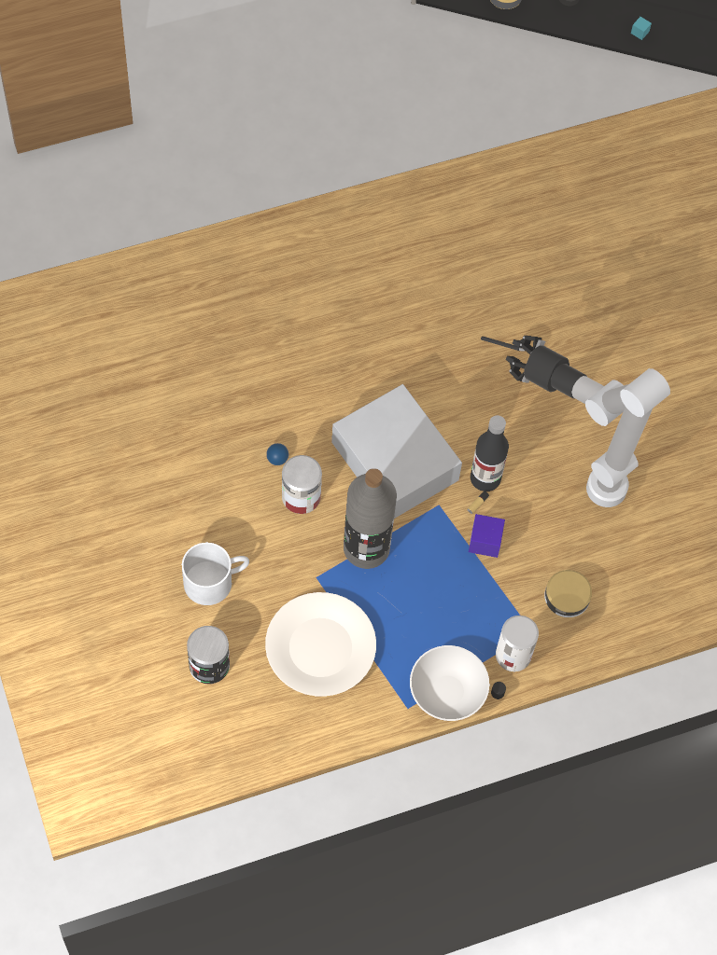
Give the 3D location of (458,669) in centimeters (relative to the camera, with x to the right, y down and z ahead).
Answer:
(18.3, 35.1, 376.4)

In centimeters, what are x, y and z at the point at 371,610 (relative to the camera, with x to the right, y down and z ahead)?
(2.3, 24.7, 381.8)

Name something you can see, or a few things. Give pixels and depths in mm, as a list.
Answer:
- can (516,643): 3671 mm
- bottle (490,456): 3802 mm

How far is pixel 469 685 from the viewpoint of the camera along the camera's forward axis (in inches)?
147.84

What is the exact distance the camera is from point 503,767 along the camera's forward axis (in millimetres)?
4387

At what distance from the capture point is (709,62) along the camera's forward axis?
5.189 m

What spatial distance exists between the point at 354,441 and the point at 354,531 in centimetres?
22.7

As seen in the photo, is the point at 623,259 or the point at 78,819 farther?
the point at 623,259

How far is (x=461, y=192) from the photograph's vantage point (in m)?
4.223

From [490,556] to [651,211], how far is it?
2.796ft

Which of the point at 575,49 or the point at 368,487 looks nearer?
the point at 368,487

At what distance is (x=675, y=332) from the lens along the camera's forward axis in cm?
409.9

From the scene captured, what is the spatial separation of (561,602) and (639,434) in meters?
0.355

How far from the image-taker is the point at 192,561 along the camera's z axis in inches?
150.34

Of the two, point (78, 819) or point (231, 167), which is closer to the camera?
point (78, 819)

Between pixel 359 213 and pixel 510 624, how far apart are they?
0.986 meters

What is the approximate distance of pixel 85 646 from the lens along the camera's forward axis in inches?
148.31

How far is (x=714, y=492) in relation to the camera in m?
3.950
